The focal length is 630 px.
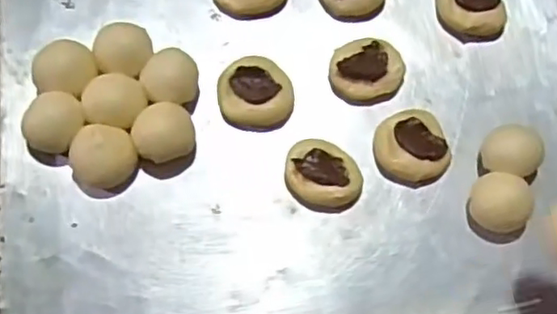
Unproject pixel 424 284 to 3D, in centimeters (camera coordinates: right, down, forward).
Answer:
(10.2, 8.9, 44.3)

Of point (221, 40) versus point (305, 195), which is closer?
point (305, 195)

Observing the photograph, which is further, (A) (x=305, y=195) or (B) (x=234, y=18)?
(B) (x=234, y=18)

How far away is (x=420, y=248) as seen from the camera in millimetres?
449

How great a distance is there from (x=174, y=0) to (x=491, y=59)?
0.252 meters

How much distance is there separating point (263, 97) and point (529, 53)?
0.699ft

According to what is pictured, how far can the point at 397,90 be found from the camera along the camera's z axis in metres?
0.479

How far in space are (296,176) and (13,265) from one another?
202mm

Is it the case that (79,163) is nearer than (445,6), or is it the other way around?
(79,163)

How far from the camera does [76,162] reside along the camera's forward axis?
0.435 meters

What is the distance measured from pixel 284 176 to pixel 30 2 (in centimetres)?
23.8

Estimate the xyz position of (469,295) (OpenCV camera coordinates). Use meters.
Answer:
(0.133, 0.096, 0.441)

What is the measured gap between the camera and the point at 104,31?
1.495 ft

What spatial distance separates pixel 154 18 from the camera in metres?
0.488

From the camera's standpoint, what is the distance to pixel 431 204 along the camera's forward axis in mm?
457

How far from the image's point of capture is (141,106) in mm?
451

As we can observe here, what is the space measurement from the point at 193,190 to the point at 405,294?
16.6 centimetres

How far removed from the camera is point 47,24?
482 mm

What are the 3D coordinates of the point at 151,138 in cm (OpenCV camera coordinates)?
(-8.8, -1.3, 43.9)

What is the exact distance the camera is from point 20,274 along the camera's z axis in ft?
1.407

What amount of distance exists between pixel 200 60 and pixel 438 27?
0.188 metres
